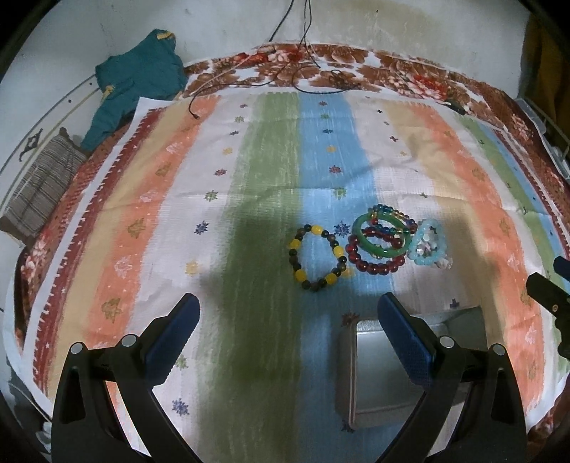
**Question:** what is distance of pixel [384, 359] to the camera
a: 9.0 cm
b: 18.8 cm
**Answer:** b

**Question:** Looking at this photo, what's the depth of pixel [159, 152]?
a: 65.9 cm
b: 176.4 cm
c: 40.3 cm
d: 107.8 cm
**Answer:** c

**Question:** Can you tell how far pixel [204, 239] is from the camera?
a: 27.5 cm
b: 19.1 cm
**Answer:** a

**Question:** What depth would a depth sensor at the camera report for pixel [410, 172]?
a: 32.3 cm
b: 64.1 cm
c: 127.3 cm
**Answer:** a

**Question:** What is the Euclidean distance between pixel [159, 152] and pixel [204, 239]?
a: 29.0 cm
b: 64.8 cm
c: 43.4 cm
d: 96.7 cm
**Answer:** a

